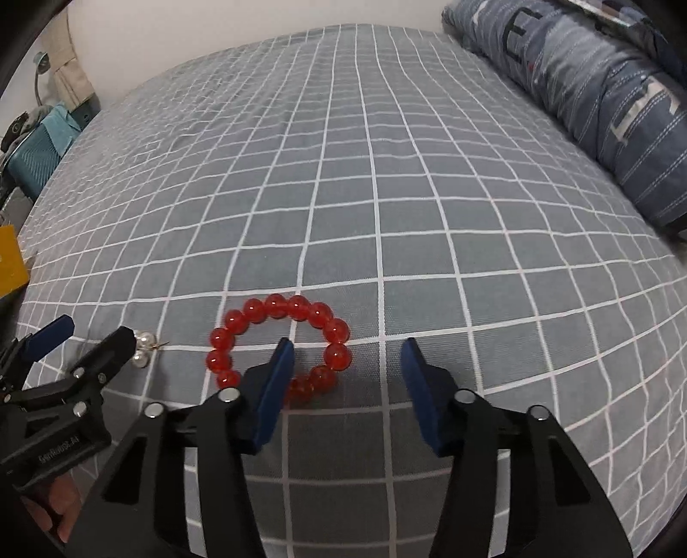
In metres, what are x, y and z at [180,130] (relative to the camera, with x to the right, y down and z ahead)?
(-0.298, -0.262, 0.339)

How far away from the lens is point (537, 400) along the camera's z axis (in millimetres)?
109

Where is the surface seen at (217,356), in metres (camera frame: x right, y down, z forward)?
(-0.074, 0.043, 0.129)

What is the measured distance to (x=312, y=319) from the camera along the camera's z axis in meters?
0.14

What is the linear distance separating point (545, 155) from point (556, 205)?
12.6 centimetres

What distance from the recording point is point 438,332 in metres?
0.14

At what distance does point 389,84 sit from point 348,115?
160mm

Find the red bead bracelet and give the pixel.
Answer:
[298,307]

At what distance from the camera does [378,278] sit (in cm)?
16.0

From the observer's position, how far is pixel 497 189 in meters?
0.21

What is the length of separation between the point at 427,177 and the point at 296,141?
15.6 cm

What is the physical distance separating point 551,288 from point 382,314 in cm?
12.4

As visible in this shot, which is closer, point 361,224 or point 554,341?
point 554,341

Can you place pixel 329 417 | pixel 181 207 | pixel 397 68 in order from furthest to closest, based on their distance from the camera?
pixel 397 68 → pixel 181 207 → pixel 329 417

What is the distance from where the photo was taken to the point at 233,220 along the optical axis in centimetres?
19.8

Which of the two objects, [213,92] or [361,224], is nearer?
[361,224]

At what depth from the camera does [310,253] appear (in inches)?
6.90

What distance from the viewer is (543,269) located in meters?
0.15
